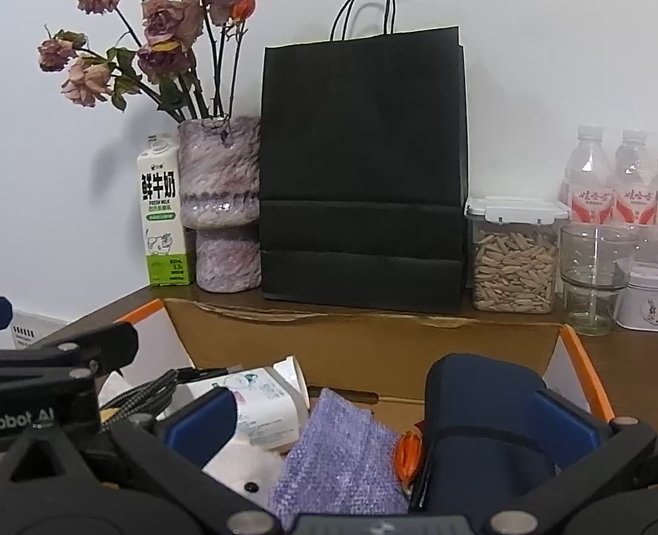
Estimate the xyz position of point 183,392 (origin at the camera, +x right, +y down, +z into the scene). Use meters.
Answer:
(-0.096, 0.080, 0.273)

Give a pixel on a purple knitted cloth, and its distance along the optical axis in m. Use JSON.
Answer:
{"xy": [336, 459], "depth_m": 0.166}

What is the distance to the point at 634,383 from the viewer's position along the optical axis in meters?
0.311

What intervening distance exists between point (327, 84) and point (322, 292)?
9.95 inches

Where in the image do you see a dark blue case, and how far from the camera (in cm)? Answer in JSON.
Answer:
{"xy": [480, 417], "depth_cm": 19.8}

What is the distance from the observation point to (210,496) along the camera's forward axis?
2.44 inches

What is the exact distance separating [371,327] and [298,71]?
0.350 meters

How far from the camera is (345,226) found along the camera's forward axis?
0.529m

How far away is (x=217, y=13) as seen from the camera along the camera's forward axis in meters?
0.458

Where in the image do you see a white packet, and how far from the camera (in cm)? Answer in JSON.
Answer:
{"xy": [263, 405], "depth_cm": 26.1}

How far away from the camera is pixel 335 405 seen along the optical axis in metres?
0.196

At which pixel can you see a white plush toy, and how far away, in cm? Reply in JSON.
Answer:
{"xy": [245, 471], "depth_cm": 19.5}

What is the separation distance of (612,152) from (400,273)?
31.8 centimetres

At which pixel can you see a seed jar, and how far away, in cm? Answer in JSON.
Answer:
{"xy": [514, 260], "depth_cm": 47.0}

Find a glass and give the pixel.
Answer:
(595,278)

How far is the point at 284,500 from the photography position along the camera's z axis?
5.50 inches

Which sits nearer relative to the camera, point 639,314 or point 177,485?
point 177,485

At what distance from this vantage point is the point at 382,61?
47.1cm

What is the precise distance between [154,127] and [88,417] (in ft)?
2.376

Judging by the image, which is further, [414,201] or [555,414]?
[414,201]

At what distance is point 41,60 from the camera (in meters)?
0.529

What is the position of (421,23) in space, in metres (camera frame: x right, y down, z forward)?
(0.117, -0.333, 0.537)

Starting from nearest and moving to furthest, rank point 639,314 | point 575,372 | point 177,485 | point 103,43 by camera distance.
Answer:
point 177,485 < point 575,372 < point 639,314 < point 103,43
